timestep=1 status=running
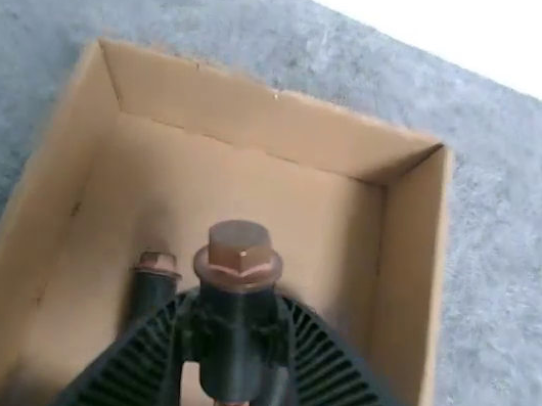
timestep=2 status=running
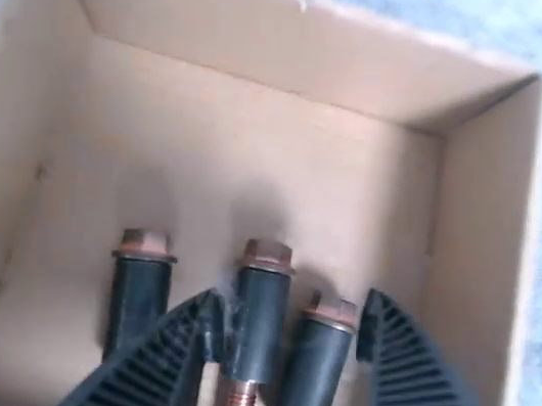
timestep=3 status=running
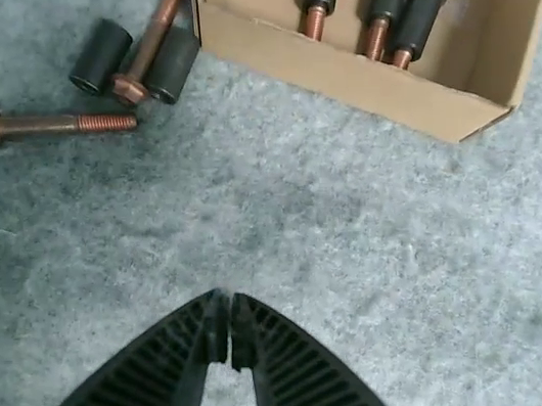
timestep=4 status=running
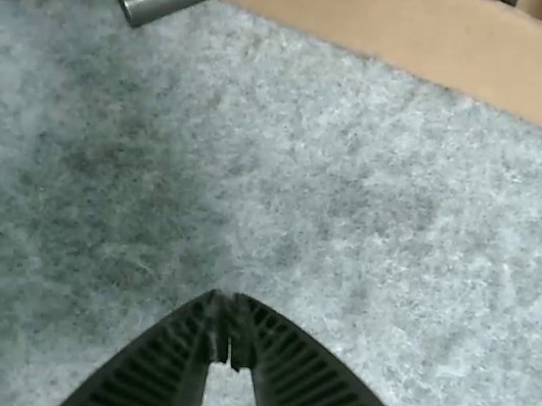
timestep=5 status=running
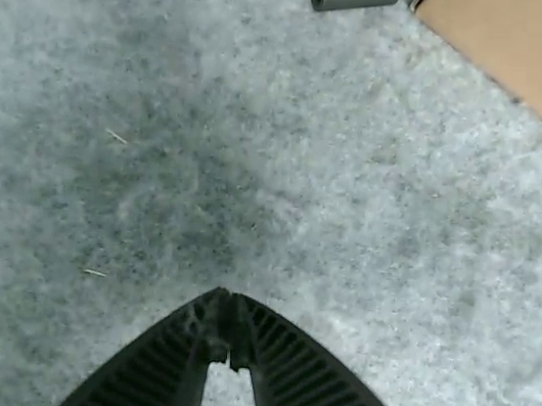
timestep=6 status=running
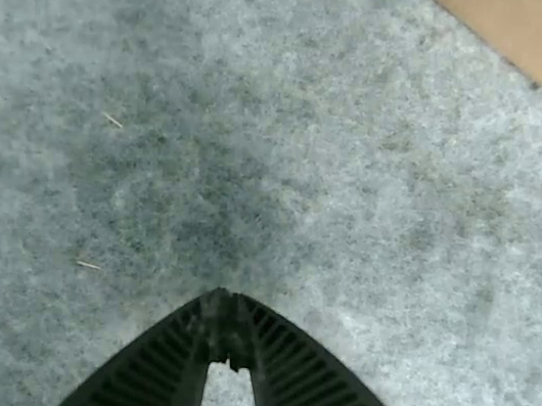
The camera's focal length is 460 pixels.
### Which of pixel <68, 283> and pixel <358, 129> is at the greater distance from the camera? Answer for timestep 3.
pixel <358, 129>

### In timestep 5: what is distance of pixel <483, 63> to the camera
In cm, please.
20.0 cm

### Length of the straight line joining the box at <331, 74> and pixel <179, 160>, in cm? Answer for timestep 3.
8.6 cm

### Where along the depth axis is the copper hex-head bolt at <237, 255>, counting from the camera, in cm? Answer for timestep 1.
10.2 cm

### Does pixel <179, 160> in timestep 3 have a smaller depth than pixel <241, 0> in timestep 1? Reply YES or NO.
YES

